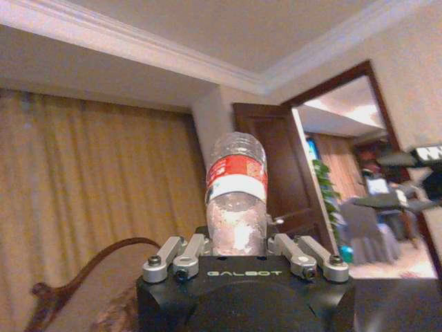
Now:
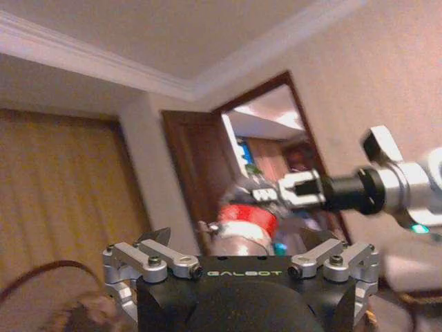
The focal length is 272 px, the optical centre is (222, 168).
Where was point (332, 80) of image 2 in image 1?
[423, 69]
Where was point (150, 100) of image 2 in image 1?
[222, 93]
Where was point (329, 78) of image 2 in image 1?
[419, 67]
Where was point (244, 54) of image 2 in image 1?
[320, 44]
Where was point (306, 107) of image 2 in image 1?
[389, 100]
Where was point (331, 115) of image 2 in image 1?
[418, 108]
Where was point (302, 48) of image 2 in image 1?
[387, 34]
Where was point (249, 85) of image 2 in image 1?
[323, 77]
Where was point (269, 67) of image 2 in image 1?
[347, 57]
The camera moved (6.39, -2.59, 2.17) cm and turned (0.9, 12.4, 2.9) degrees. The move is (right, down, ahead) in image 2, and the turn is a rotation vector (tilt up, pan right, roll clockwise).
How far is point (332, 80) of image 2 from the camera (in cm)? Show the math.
In image 1: (423, 69)
Lens distortion: small
Corrected for the turn = (423, 69) rotated by (-0.9, -12.4, -2.9) degrees = (338, 78)
Parallax in x = 338 − 332 = 6 px, too small to triangulate
Depth by eye ≈ 207.1 cm
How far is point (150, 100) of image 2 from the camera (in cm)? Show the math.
In image 1: (222, 93)
Lens distortion: small
Corrected for the turn = (222, 93) rotated by (-0.9, -12.4, -2.9) degrees = (159, 97)
Parallax in x = 159 − 150 = 9 px, too small to triangulate
Depth by eye ≈ 225.8 cm
